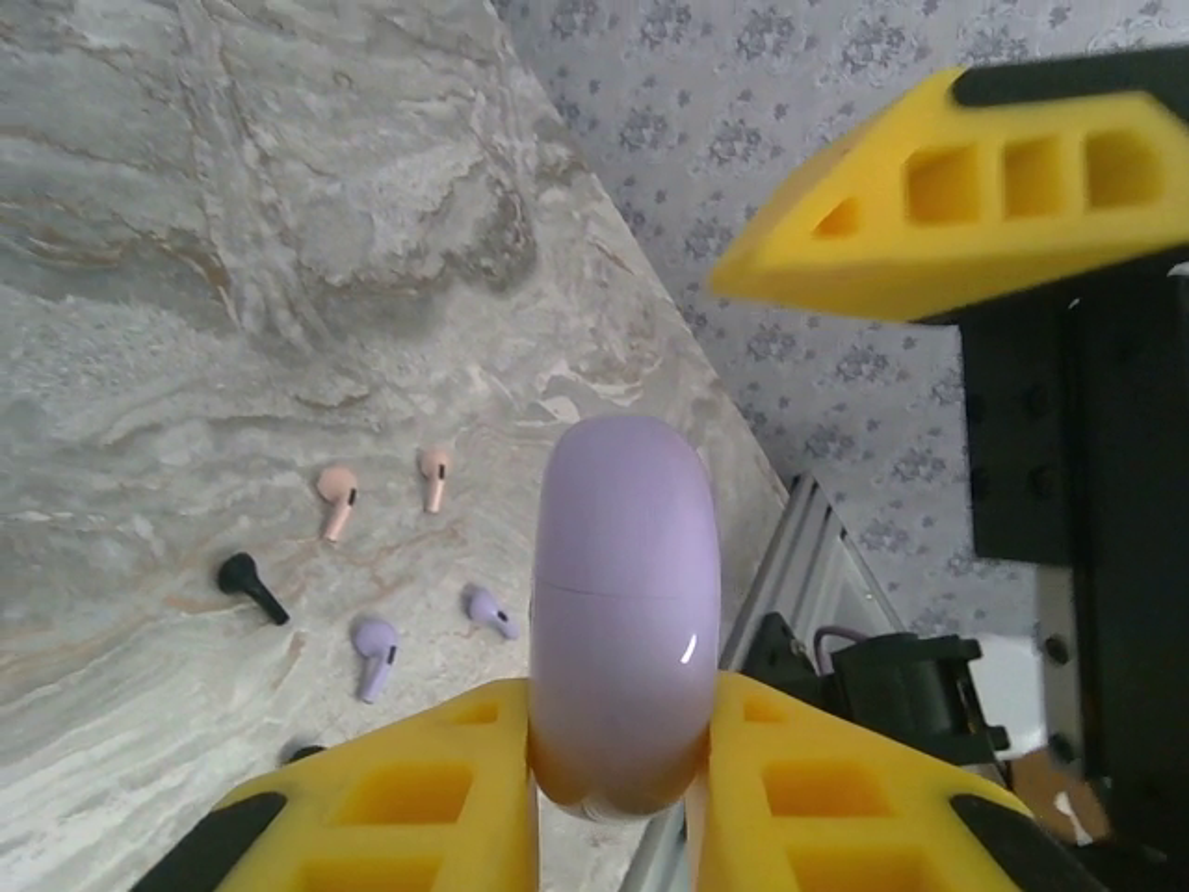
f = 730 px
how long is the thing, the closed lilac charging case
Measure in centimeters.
4.0 centimeters
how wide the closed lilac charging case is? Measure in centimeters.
1.9 centimeters
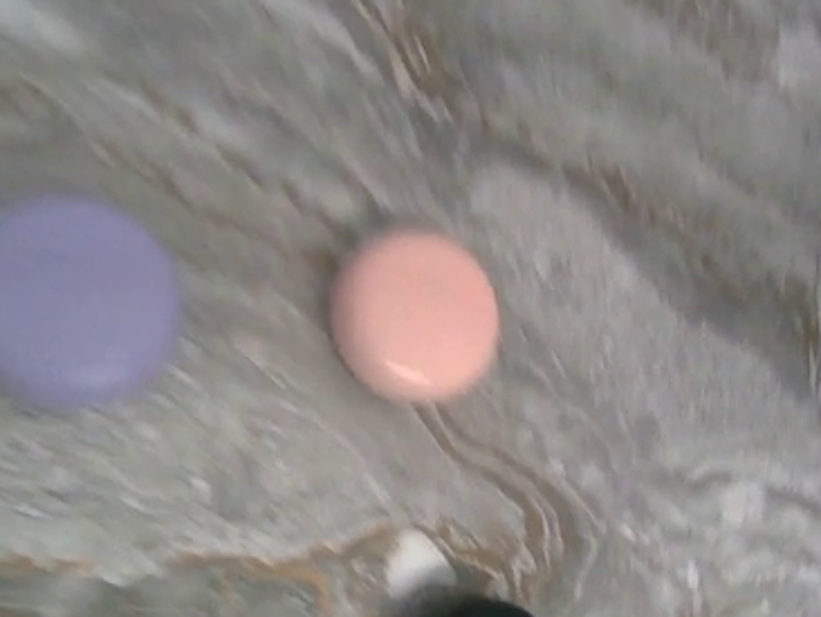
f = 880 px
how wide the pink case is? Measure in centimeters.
4.8 centimeters
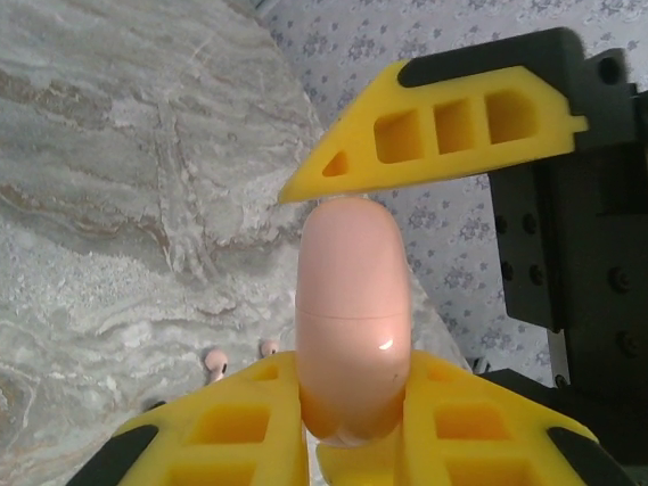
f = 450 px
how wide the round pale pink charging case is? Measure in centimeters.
1.9 centimeters
